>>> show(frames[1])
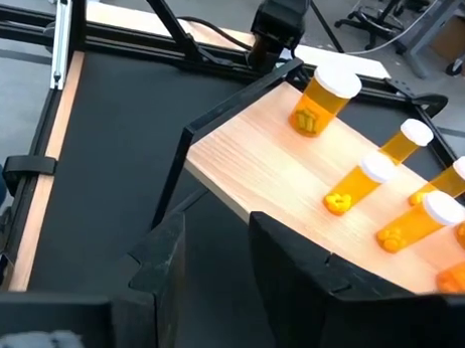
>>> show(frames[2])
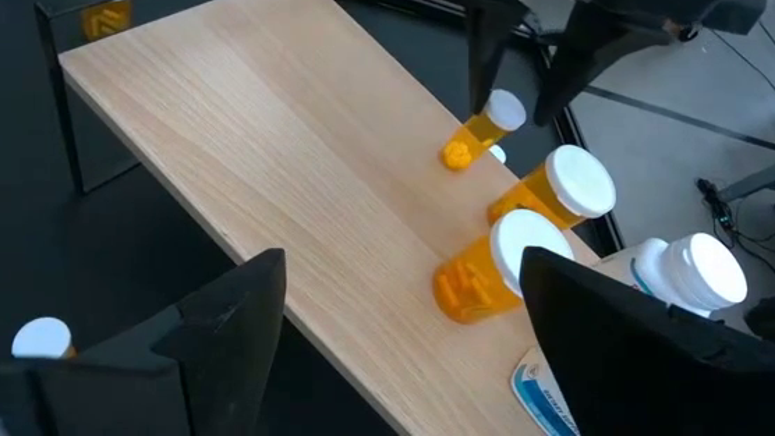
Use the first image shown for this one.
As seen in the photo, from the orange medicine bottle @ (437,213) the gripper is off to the left.
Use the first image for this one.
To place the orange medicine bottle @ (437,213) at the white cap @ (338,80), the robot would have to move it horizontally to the left in the image.
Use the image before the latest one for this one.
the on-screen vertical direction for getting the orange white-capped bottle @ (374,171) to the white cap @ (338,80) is up
